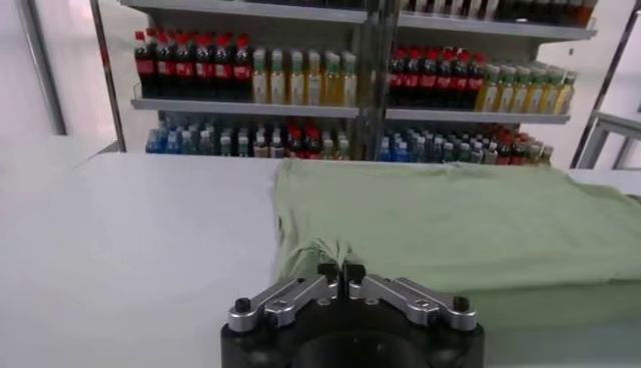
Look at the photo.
Work out how far the spot at <101, 294> is from the camera's viewpoint.
Options: 285mm | 153mm
285mm
what is distance of the spot at <88, 242> to the camera
Options: 196mm | 347mm | 612mm
347mm
the spot at <46, 47> further than 3000mm from cam
Options: No | Yes
No
What's the spatial distance between the spot at <101, 294> and the spot at <88, 242>?
Options: 135mm | 200mm | 61mm | 90mm
90mm
Give the depth of the spot at <152, 33> relative to the camera.
Options: 1266mm | 1935mm | 828mm
1266mm
Please tell me the depth of the spot at <137, 49> as seen from the camera.
Options: 1198mm | 2081mm
1198mm
Could you estimate how far the spot at <285, 191> is from the camera?
Options: 905mm | 465mm | 239mm
465mm
Distance of the spot at <285, 191> relative to the spot at <46, 47>?
Options: 1353mm | 896mm | 2043mm
2043mm
